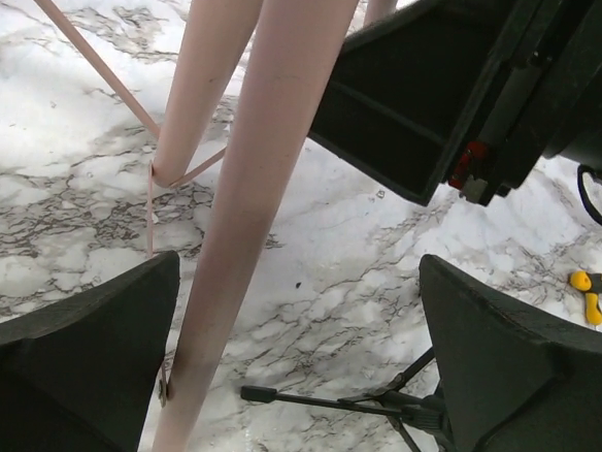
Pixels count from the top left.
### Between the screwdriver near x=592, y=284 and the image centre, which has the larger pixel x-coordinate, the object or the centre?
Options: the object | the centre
the object

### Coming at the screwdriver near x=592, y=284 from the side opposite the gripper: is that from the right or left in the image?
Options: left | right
right

